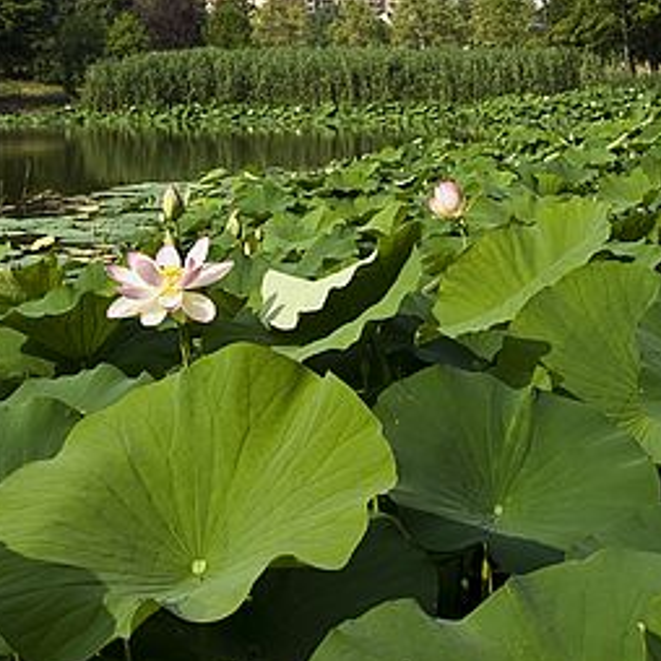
The distance between the camera and the pink lotus flower at pixel 165,284 comes out to 288 centimeters.
Seen from the camera, the green lotus leaf at pixel 173,503 lies at a depth of 277 centimeters.
The spot at 511,443 lies at roughly 282 centimeters from the camera.
The spot at 110,508 is at a depth of 276 centimeters.
The estimated depth of the spot at 568,316 from the camera is 290 centimeters.
